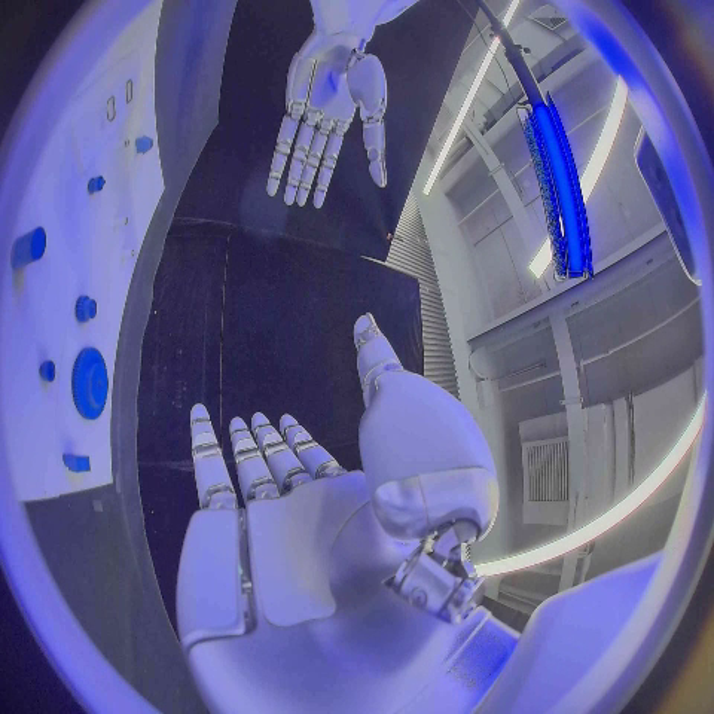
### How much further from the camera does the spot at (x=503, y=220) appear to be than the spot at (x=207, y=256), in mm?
1261 mm.

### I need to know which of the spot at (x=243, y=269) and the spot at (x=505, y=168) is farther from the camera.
The spot at (x=505, y=168).

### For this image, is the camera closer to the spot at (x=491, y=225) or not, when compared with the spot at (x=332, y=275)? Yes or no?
No.

